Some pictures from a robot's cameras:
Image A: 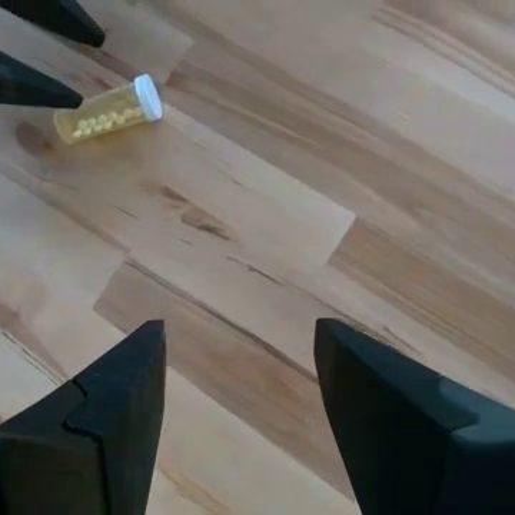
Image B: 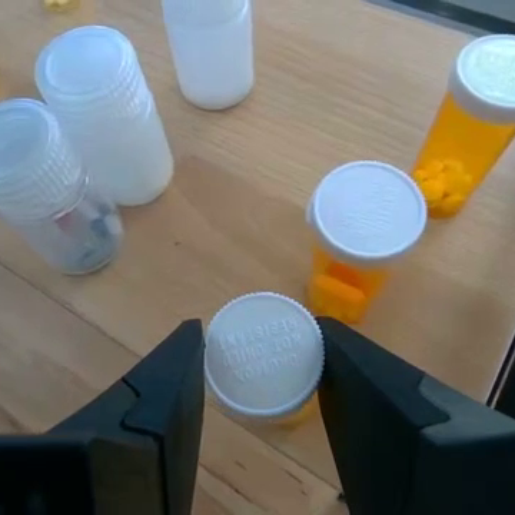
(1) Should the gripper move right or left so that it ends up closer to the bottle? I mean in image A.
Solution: Left.
